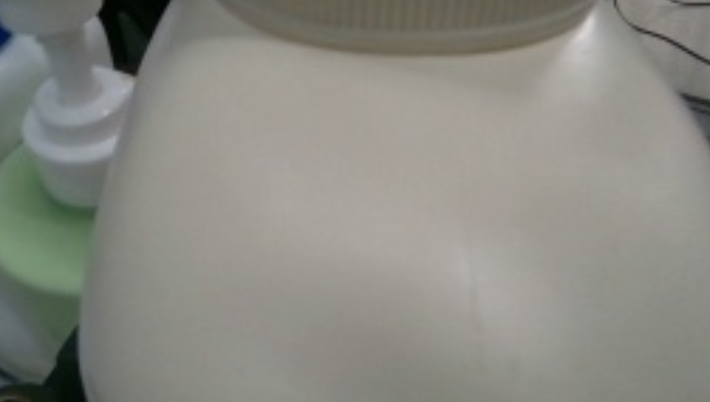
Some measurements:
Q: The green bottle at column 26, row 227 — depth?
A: Roughly 16.4 cm
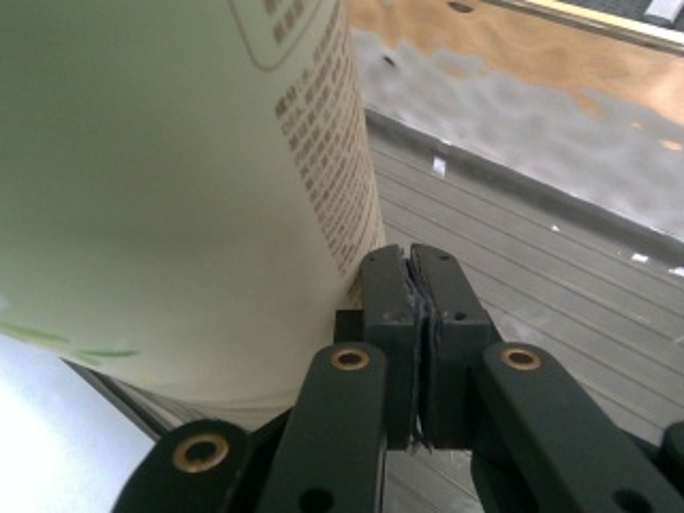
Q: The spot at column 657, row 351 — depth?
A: Roughly 15.5 cm
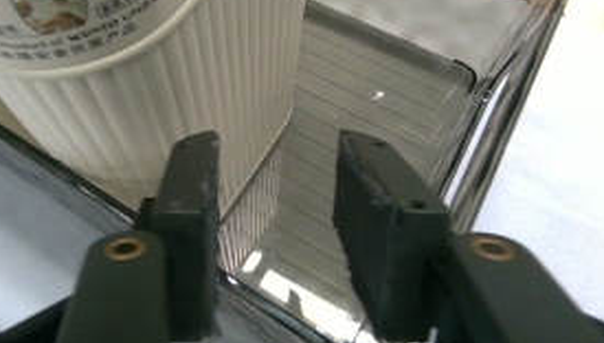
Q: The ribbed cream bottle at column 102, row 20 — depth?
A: Roughly 7.0 cm
